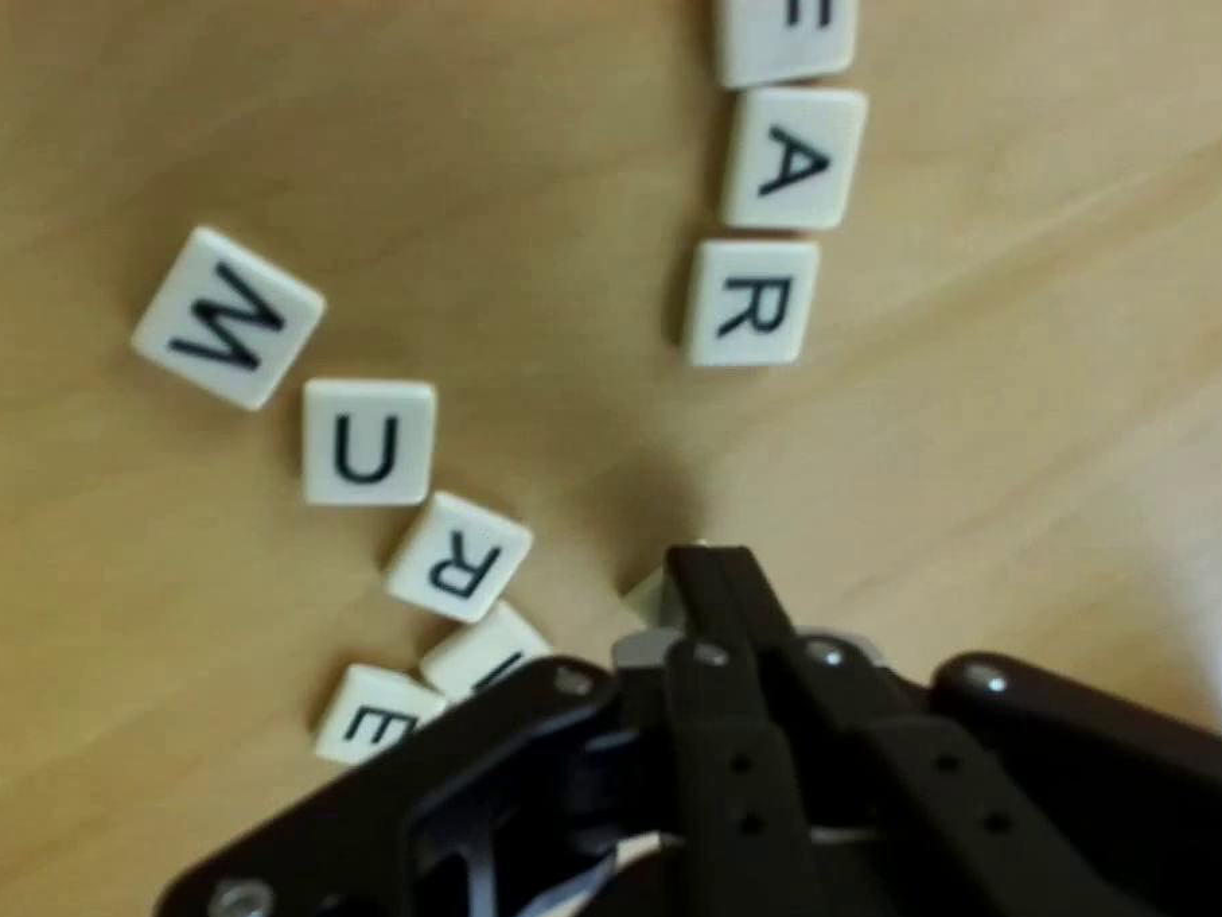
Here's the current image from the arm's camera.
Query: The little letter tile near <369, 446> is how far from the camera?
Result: Around 5.6 inches
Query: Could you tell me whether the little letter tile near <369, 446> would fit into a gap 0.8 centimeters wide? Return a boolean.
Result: False
